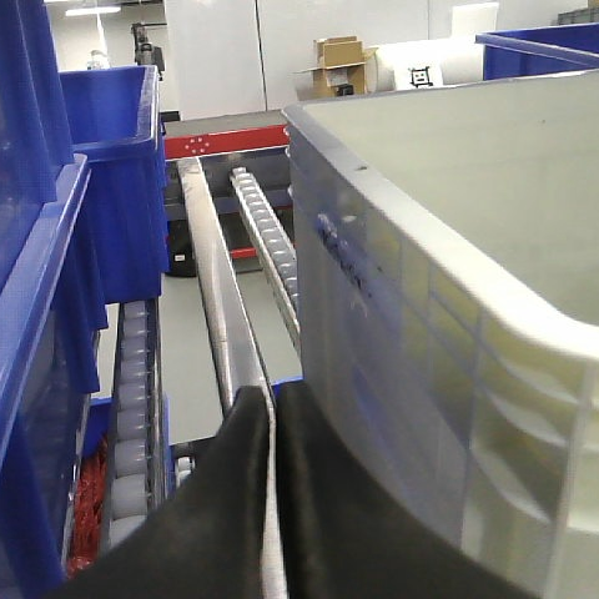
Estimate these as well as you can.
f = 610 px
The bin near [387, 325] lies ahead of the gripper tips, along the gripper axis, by 10.5 cm.
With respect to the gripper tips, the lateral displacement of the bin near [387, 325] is 4.5 cm to the right.
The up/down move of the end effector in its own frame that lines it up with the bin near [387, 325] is 3.1 cm down.
